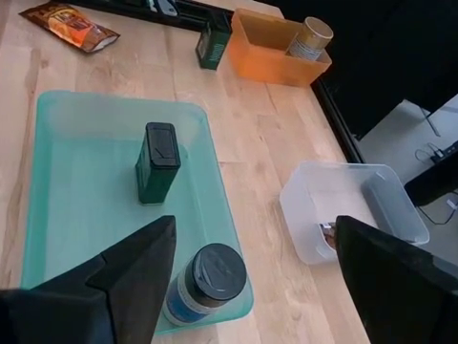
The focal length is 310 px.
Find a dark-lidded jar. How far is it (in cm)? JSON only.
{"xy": [209, 282], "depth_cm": 22.5}
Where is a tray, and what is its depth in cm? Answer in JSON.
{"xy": [86, 210], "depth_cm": 33.5}
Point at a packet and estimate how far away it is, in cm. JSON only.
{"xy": [54, 15], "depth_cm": 46.9}
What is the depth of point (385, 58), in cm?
153.6
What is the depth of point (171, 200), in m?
0.380
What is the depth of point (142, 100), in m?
0.364
